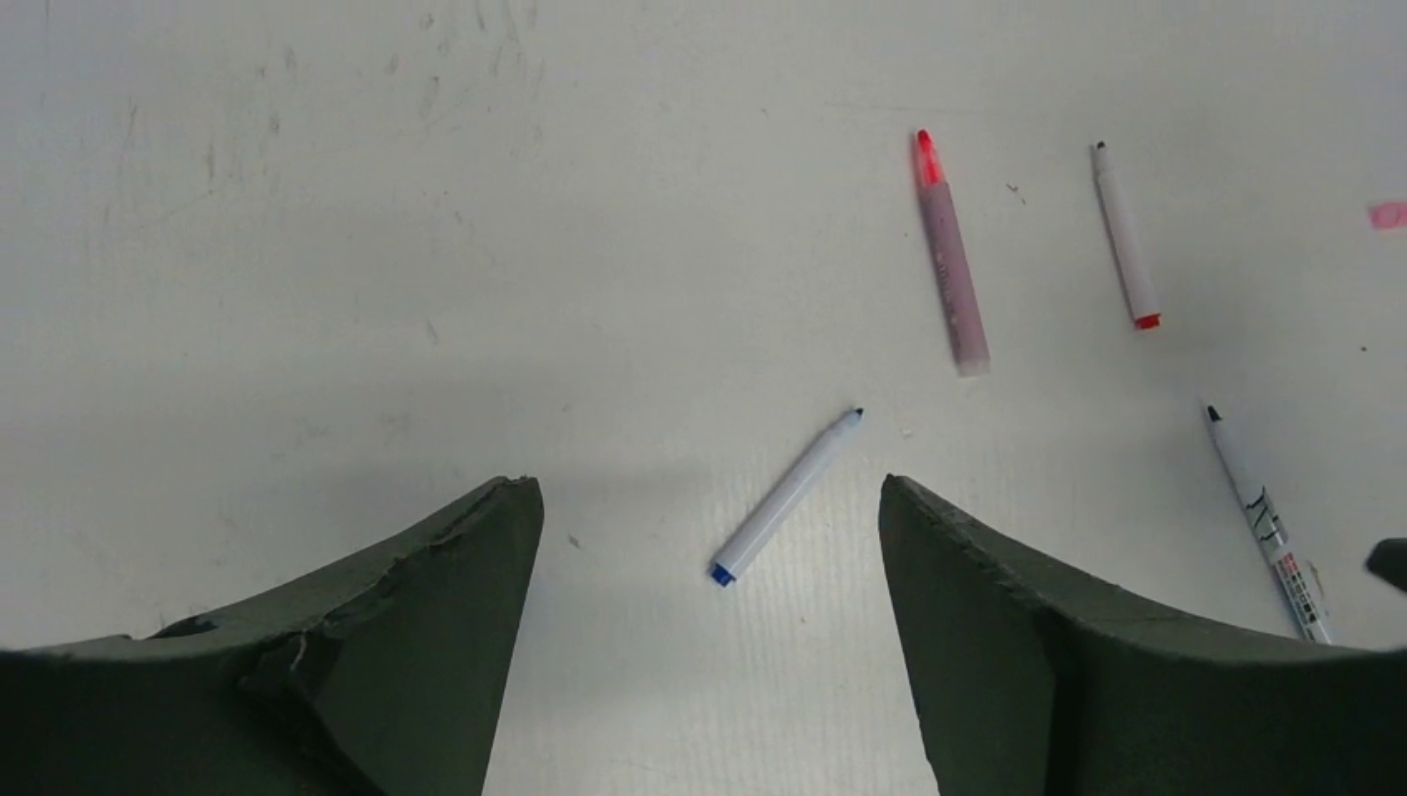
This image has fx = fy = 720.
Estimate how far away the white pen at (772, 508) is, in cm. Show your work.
True size: about 8.4 cm
Edges: (715, 581), (854, 408)
Size in pixels = sqrt((854 - 715)^2 + (581 - 408)^2) = 222 px
Depth = focal length * true size / size in pixels = 720 * 8.4 / 222 = 27.2 cm
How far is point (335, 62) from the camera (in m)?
0.266
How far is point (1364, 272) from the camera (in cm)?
34.0
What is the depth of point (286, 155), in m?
0.258
